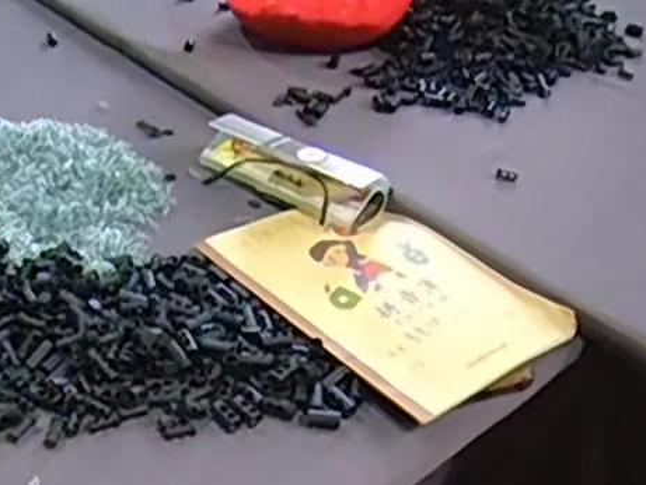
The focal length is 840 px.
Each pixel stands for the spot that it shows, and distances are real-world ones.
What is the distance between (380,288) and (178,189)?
19.3 centimetres

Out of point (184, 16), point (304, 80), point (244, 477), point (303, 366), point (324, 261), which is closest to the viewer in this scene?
point (244, 477)

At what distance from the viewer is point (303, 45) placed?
85.9 centimetres

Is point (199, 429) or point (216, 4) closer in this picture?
point (199, 429)

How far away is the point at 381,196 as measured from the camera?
624 millimetres

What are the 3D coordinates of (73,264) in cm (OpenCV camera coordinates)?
(-15.6, 1.4, 52.1)

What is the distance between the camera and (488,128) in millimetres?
766

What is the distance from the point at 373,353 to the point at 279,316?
64mm

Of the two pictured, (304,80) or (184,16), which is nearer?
(304,80)

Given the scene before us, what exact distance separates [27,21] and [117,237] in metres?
0.46

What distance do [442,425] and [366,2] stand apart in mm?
508

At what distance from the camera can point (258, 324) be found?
19.94 inches

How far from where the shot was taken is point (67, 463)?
0.42m

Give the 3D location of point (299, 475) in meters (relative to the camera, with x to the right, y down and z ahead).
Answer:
(-0.012, 0.120, 0.433)

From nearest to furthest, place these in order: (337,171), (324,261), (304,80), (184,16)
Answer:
(324,261)
(337,171)
(304,80)
(184,16)

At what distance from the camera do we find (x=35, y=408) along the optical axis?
1.450 ft

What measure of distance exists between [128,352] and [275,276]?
0.394ft

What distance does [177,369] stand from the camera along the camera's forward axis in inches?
18.47

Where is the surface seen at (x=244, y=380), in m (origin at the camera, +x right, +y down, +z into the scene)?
(-0.044, 0.077, 0.468)

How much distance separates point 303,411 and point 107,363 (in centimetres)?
11.3

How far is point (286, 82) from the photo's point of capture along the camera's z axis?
0.79 metres

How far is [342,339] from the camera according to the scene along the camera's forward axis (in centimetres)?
50.1

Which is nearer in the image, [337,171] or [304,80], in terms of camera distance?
[337,171]
